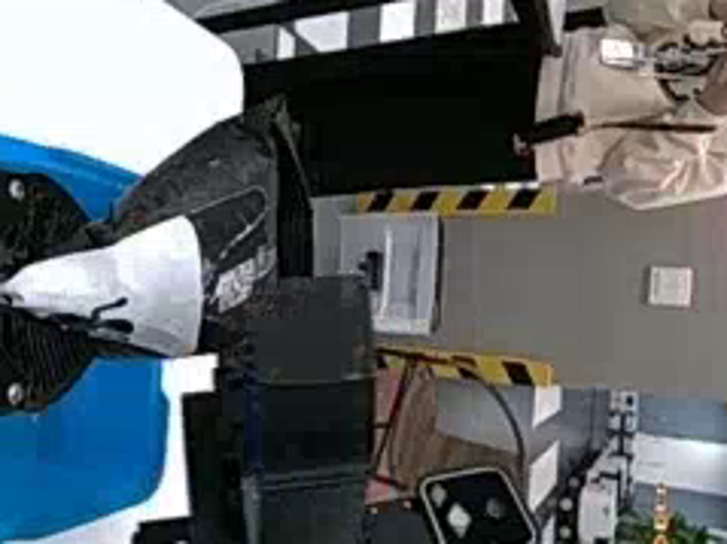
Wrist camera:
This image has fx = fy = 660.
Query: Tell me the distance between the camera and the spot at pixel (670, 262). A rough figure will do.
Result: 2.2 m
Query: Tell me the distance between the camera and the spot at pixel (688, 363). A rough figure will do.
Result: 2.1 m
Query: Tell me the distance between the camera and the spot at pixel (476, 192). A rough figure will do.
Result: 2.5 m
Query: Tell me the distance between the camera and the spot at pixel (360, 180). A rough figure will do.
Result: 1.7 m
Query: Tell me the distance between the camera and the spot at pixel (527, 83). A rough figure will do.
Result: 1.5 m
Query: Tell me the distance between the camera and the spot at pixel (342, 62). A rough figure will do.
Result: 1.7 m
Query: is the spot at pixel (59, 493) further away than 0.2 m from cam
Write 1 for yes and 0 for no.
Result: 1
